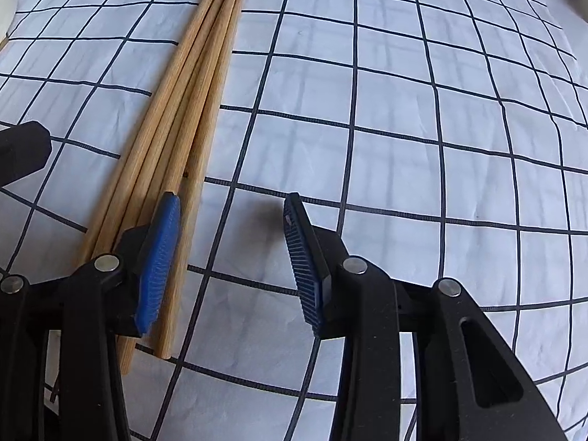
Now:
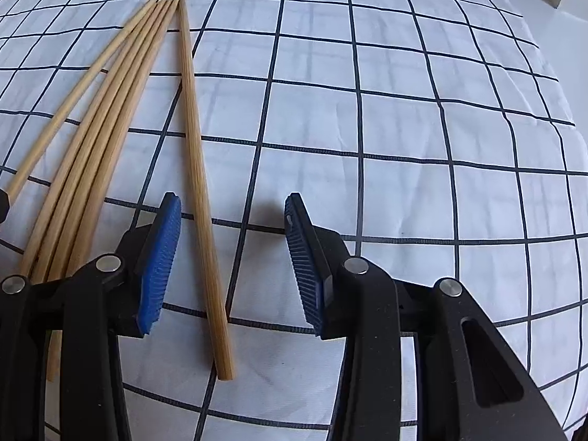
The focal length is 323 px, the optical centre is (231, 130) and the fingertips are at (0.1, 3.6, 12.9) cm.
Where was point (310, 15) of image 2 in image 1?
[382, 9]
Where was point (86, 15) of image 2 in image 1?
out of view
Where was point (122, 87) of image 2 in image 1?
[204, 62]
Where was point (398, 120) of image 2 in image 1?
[468, 114]
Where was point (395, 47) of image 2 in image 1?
[460, 47]
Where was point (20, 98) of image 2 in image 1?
[82, 68]
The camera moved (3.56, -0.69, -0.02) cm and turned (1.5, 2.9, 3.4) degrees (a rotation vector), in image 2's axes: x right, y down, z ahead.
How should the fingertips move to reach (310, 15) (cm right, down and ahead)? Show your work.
Match in image 1: (382, 9)
Lens distortion: too large to triangulate
Depth ≈ 19.5 cm
Right of the camera ≈ 5.1 cm
Down from the camera ≈ -7.4 cm
Offset = (right, down, depth) − fingertips = (5.1, -7.4, 19.5) − (0.1, 3.6, 12.9) = (5.0, -11.0, 6.6) cm
Would closing now pinch that exact spot? no
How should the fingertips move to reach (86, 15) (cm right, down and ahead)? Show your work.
Match in image 1: out of view, so can't triangulate
Depth ≈ 22.5 cm
Right of the camera ≈ -11.5 cm
Down from the camera ≈ -9.0 cm
Offset = (right, down, depth) − fingertips = (-11.5, -9.0, 22.5) − (0.1, 3.6, 12.9) = (-11.6, -12.6, 9.6) cm
Would closing now pinch that exact spot? no
